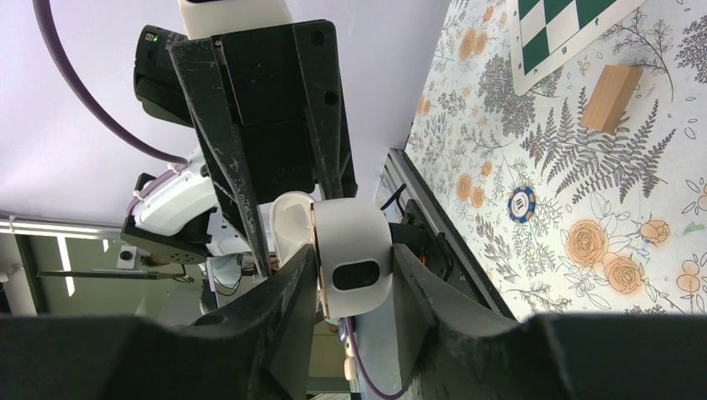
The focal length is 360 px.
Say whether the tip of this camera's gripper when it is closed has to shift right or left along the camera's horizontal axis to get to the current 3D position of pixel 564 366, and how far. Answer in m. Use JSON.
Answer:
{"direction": "right", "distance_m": 0.019}

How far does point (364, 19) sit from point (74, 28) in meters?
0.521

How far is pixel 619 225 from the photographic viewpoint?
275 millimetres

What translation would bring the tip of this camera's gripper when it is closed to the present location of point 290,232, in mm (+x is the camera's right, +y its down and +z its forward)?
(-27, -7, 1)

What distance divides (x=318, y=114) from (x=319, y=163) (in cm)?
2.7

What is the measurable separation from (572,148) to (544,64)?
0.345 feet

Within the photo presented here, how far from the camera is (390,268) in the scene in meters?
0.141

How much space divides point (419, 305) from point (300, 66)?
148mm

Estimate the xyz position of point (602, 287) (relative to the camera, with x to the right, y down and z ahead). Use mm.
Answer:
(195, 66, 284)

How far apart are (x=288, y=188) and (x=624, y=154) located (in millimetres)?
259

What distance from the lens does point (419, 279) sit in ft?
0.327

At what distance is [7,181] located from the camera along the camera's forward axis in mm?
761

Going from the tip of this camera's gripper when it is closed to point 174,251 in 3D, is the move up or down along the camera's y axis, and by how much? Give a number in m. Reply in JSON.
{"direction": "down", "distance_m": 0.046}

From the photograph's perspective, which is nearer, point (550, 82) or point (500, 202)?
point (550, 82)

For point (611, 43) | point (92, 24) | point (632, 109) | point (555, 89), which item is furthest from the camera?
point (92, 24)

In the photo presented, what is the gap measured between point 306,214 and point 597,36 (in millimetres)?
322

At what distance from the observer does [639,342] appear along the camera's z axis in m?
0.032

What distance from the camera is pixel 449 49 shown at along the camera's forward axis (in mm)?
597

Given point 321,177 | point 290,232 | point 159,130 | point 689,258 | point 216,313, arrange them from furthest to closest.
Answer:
1. point 159,130
2. point 689,258
3. point 321,177
4. point 290,232
5. point 216,313

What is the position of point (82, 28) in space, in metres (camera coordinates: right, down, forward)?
(-0.487, -0.311, 0.632)

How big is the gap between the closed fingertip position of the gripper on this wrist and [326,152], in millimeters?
59

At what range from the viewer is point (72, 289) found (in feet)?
9.849

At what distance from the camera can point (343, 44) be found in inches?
28.05

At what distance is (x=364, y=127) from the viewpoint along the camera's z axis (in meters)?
0.812

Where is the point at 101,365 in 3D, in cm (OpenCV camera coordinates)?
(-2.2, 1.4, 3.1)

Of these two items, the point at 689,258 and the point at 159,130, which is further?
the point at 159,130

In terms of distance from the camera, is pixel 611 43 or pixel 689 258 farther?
pixel 611 43
